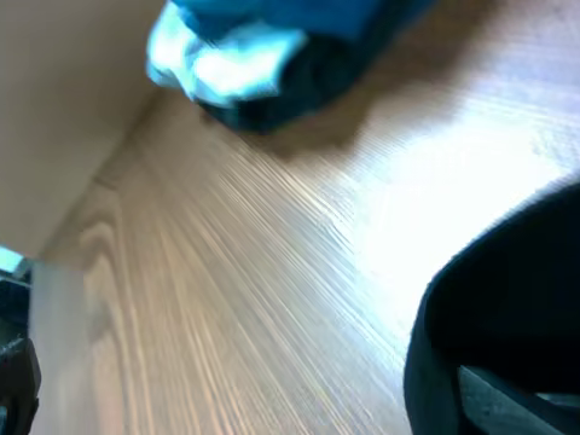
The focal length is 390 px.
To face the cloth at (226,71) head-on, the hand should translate 0.8 cm left and 4.7 cm up.
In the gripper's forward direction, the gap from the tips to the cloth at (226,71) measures 25.7 cm.
